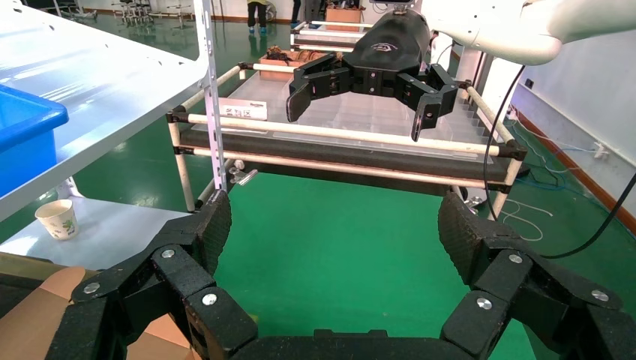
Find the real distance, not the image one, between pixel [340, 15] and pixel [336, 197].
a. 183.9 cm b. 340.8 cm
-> b
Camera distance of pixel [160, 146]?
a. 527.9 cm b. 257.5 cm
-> b
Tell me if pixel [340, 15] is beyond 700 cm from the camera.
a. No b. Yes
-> a
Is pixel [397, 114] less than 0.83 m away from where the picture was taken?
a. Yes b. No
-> b
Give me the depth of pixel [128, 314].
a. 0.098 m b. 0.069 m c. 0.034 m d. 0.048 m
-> a
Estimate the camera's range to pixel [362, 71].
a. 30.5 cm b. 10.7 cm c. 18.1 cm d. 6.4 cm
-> a
